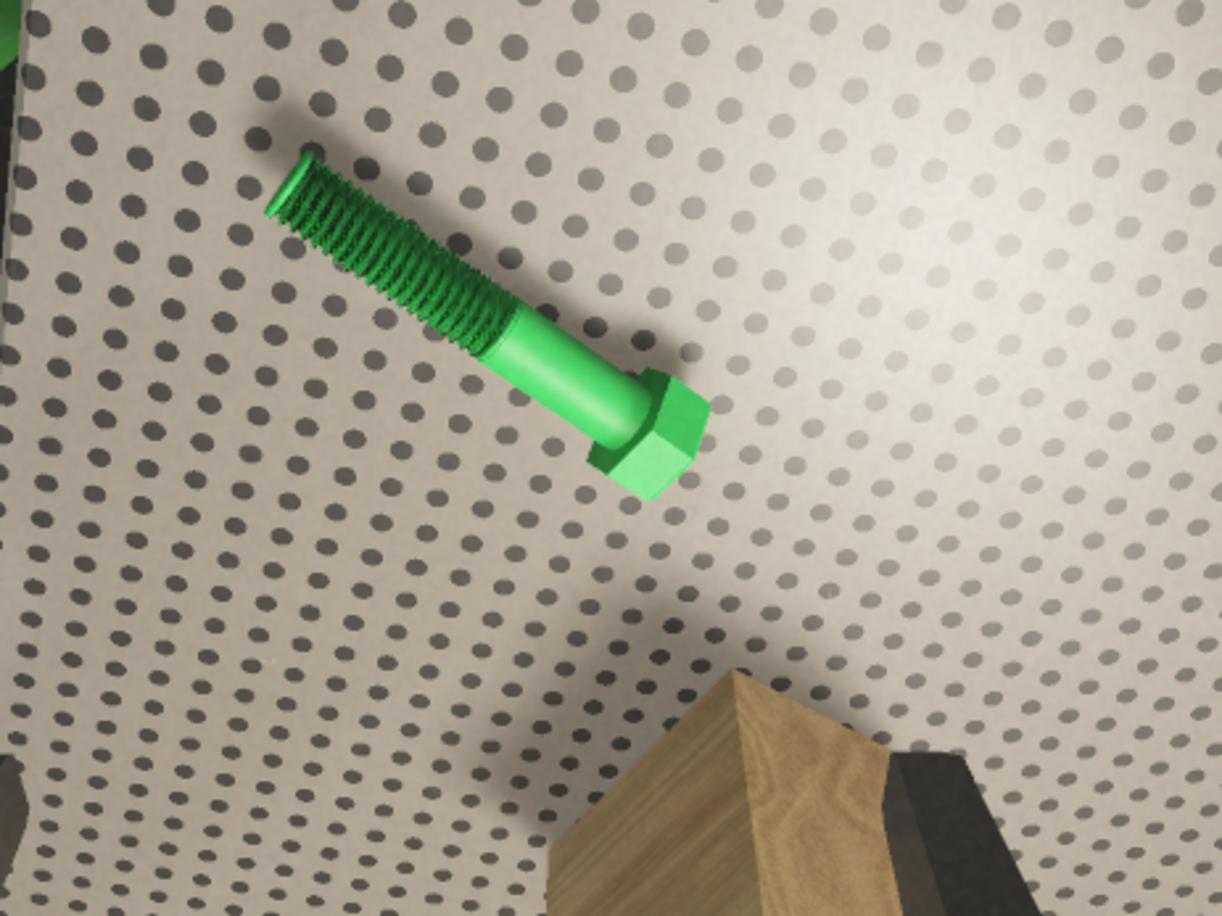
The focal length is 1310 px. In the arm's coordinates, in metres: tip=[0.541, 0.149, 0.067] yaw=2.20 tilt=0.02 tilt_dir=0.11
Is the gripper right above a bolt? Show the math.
Bolt: at (500, 331)
Going straight down, the gripper lands at: (517, 232)
Gap right in the image ≈ -0.003 m
Gap up in the image ≈ -0.010 m
Image right, in the arm's axes = (cos(yaw), sin(yaw)) = (cos(2.20), sin(2.20)) = (-0.589, 0.808)
Image up, in the arm's axes = (-sin(yaw), cos(yaw)) = (-0.808, -0.589)
Move = gap right × image right + gap up × image up = -0.003 × (-0.589, 0.808) + (-0.010) × (-0.808, -0.589) = (0.010, 0.003) m
New position = tip + move = (0.541, 0.149) + (0.010, 0.003) = (0.551, 0.152) m
Length of the move = √(0.010² + 0.003²) = 0.010 m
Lined up (within 0.02 m)? 0.010 < 0.02, so yes
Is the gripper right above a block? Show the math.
Block: at (735, 853)
Going straight down, the gripper lands at: (517, 232)
Gap right in the image ≈ 0.037 m
Gap up in the image ≈ -0.096 m
Image right, in the arm's axes = (cos(yaw), sin(yaw)) = (cos(2.20), sin(2.20)) = (-0.589, 0.808)
Image up, in the arm's axes = (-sin(yaw), cos(yaw)) = (-0.808, -0.589)
Move = gap right × image right + gap up × image up = 0.037 × (-0.589, 0.808) + (-0.096) × (-0.808, -0.589) = (0.056, 0.086) m
New position = tip + move = (0.541, 0.149) + (0.056, 0.086) = (0.597, 0.235) m
Length of the move = √(0.056² + 0.086²) = 0.103 m
Lined up (within 0.02 m)? 0.103 ≥ 0.02, so no
